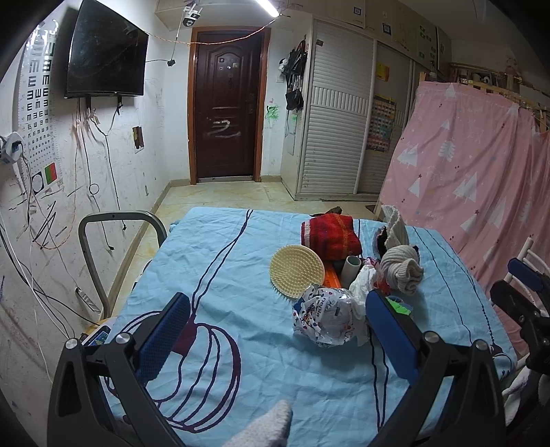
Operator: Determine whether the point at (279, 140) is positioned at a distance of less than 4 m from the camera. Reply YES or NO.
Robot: YES
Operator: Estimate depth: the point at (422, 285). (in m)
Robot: 0.27 m, roughly.
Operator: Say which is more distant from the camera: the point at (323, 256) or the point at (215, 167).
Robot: Probably the point at (215, 167).
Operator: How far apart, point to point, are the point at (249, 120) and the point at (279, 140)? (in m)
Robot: They're about 0.45 m apart.
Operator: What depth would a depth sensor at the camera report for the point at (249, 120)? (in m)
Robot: Looks like 2.31 m.
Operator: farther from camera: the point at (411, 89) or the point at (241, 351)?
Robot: The farther one is the point at (411, 89).
